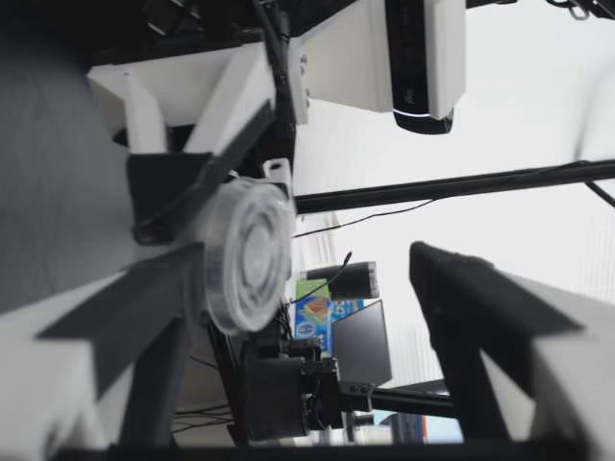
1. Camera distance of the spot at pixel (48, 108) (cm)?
~40.2cm
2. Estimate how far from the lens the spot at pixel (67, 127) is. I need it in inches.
~16.7in
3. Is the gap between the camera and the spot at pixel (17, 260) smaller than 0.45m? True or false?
true
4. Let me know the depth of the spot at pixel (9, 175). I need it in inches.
~13.7in
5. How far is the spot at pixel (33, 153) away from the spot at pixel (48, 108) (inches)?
~1.6in
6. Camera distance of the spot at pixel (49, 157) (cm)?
~39.5cm
